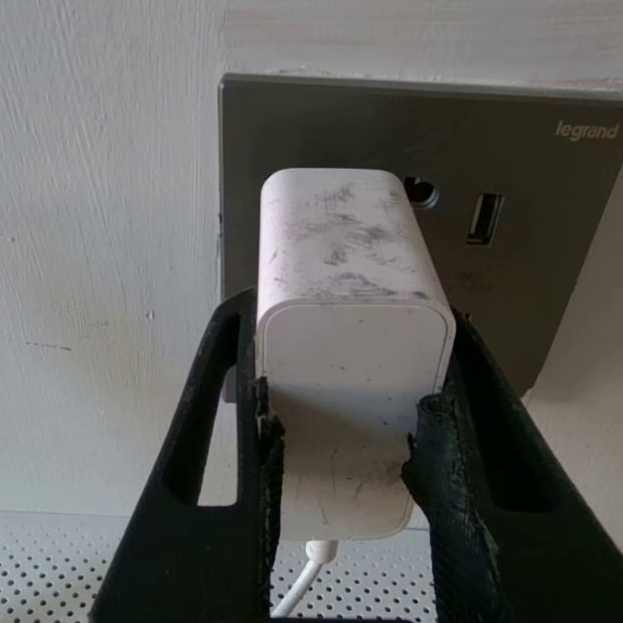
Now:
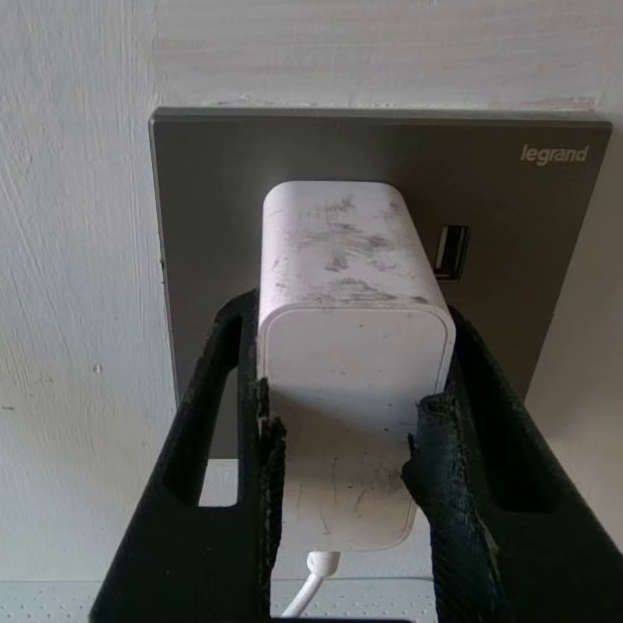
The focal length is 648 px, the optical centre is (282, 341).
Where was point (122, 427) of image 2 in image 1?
[169, 371]
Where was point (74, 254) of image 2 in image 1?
[137, 207]
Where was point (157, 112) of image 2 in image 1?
[225, 78]
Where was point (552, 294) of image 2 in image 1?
[576, 263]
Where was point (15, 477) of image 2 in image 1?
[67, 414]
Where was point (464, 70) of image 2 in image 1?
[508, 49]
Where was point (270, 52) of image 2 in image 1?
[330, 25]
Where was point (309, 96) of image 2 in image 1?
[363, 68]
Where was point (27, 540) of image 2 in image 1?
[73, 474]
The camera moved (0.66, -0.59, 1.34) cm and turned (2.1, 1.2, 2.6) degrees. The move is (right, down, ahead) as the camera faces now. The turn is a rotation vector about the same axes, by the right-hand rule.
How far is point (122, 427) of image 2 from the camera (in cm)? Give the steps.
Match in image 1: (169, 371)
Lens distortion: small
With the camera's turn undone = (169, 371) rotated by (-2.1, -1.2, -2.6) degrees = (157, 400)
Disparity in x = 157 − 122 = 35 px
Pixels from centre = 157 − 282 = -125 px
Depth = (focal length × move right − pixels from centre × move ahead) / disparity = (648 × 0.66 − (-125) × 1.34) / 35 = (427.68 − (-167.5)) / 35 = 595.18 / 35 = 17.0 cm
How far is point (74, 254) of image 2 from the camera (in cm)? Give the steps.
Match in image 1: (137, 207)
Lens distortion: small
With the camera's turn undone = (137, 207) rotated by (-2.1, -1.2, -2.6) degrees = (118, 238)
Disparity in x = 118 − 74 = 44 px
Pixels from centre = 118 − 282 = -164 px
Depth = (focal length × move right − pixels from centre × move ahead) / disparity = (648 × 0.66 − (-164) × 1.34) / 44 = (427.68 − (-219.76)) / 44 = 647.44 / 44 = 14.7 cm
